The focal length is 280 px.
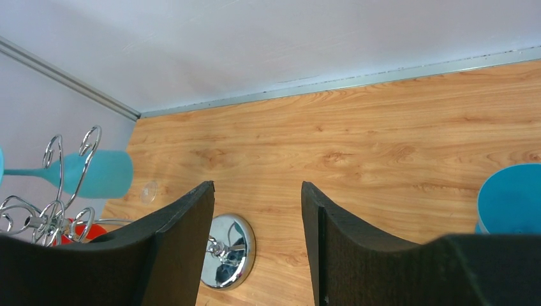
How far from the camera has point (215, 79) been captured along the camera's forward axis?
690mm

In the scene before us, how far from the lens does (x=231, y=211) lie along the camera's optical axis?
590 millimetres

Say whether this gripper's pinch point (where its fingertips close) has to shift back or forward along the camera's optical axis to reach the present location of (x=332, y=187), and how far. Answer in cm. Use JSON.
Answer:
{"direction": "forward", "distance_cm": 33.9}

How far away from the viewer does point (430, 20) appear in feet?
1.35

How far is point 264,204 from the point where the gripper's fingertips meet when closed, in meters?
0.41

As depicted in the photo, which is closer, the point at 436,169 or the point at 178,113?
the point at 436,169

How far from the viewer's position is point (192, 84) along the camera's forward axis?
734mm

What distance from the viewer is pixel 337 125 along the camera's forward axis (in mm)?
532

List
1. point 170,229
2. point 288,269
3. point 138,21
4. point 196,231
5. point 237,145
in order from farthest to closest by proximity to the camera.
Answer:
point 237,145 > point 138,21 > point 288,269 > point 196,231 > point 170,229

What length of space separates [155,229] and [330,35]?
0.48 metres

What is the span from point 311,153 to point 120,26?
47.7cm

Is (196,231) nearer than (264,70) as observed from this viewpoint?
Yes

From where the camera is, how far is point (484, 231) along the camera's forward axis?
229 mm

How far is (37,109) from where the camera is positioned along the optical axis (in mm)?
774

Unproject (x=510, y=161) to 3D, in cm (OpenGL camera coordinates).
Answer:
(32.7, -1.4, -36.7)

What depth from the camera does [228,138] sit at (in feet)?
2.23

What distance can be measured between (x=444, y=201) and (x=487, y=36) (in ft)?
0.87

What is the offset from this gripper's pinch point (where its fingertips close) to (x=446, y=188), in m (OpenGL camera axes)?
(0.265, -0.034, -0.245)

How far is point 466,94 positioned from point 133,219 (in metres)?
0.81

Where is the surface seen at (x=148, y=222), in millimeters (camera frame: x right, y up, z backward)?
(-39, -23, -89)

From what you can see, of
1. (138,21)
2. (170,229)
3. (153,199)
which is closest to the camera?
(170,229)

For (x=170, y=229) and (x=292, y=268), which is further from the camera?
(x=292, y=268)

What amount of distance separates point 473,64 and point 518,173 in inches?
11.72

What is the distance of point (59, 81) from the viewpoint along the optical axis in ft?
2.68

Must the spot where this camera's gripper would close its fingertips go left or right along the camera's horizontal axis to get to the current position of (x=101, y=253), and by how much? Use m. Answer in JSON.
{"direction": "left", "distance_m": 0.024}

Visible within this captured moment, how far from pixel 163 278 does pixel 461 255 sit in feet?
0.24

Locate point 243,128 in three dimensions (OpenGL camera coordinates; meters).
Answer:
(-0.059, 0.056, -0.666)
